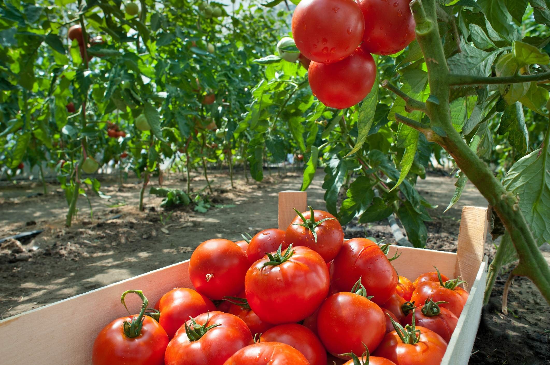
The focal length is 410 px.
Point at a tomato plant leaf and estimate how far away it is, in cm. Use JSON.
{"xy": [515, 128], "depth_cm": 44.7}
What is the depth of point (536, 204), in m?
0.367
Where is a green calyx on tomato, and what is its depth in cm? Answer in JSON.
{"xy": [136, 320], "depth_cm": 43.0}
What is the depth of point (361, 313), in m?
0.401
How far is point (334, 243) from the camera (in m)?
0.485
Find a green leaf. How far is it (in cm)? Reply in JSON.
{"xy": [365, 116], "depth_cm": 37.2}
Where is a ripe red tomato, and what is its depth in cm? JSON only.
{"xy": [286, 285], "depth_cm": 40.0}
